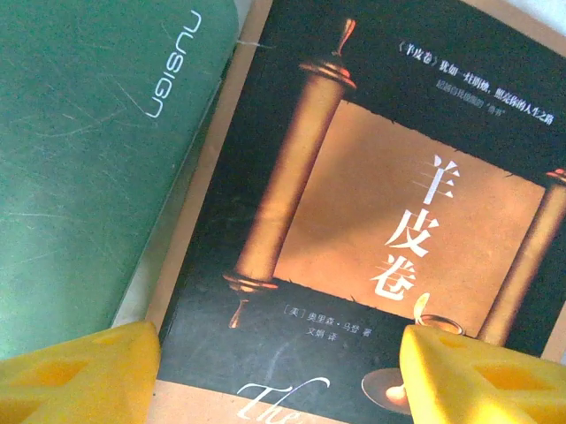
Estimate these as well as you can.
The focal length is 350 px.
Locate a paperback book and estimate the distance from the camera (millimetres). Format: JSON
Answer: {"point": [354, 222], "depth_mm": 111}
